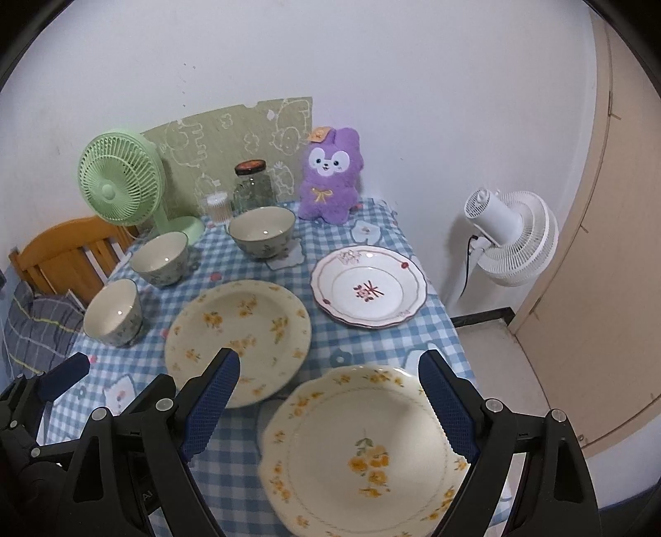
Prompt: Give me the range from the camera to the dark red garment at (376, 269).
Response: Not in this picture.

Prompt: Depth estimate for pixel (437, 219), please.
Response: 28.7 inches.

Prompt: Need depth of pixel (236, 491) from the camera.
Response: 7.6 inches.

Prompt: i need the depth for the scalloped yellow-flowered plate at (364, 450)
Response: 8.7 inches.

